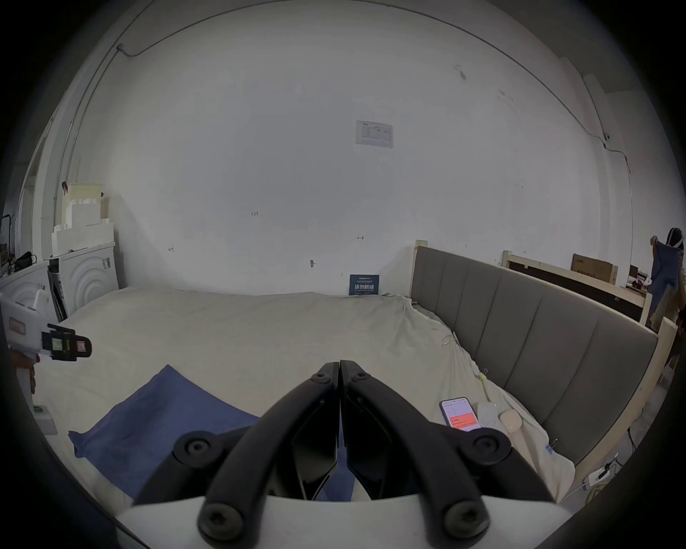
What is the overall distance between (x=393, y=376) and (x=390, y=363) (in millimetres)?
55

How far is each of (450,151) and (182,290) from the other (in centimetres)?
200.8

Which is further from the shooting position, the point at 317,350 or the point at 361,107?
the point at 361,107

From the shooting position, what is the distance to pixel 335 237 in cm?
112.3

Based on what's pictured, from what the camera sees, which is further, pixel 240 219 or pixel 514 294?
pixel 240 219

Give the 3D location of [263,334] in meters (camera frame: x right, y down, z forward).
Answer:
(-0.286, 0.212, 0.674)

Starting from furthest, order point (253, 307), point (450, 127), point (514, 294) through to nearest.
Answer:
point (450, 127)
point (253, 307)
point (514, 294)

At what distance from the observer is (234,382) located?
0.427m

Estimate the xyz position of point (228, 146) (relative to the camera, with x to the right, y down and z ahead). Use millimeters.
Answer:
(-689, -772, 927)

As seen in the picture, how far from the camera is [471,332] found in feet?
1.841

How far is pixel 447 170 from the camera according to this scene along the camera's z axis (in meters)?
1.073

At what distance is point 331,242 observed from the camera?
1.129 meters

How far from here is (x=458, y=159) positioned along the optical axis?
1058mm

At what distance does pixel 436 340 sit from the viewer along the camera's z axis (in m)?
0.640

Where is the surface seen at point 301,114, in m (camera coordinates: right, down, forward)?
(-0.247, -0.935, 0.927)

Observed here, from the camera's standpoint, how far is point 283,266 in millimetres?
1133

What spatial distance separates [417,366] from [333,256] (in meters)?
0.772

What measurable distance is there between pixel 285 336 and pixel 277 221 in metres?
0.672

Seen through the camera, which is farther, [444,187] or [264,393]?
[444,187]

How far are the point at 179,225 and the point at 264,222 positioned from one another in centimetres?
61.2

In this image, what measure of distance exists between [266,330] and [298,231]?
595 millimetres

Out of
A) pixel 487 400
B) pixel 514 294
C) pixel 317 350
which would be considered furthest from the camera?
pixel 317 350

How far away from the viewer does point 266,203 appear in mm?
1042
